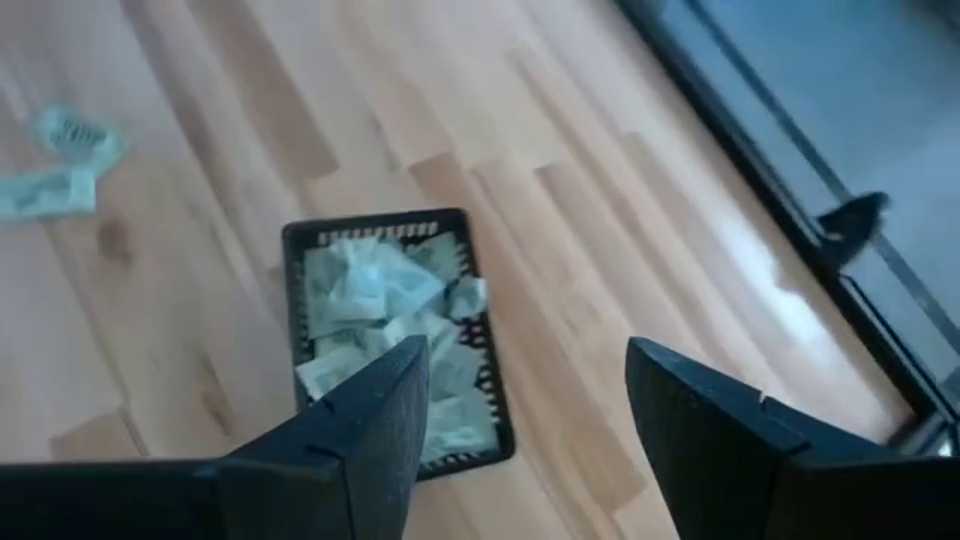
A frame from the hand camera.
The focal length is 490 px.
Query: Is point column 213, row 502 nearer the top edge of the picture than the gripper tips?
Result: no
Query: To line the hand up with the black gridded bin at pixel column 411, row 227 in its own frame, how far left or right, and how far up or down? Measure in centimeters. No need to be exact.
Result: 6cm to the left, 3cm down
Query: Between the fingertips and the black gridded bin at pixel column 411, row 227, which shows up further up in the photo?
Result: the black gridded bin at pixel column 411, row 227
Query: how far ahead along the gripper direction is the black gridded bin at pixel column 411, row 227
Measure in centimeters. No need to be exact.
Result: 21cm
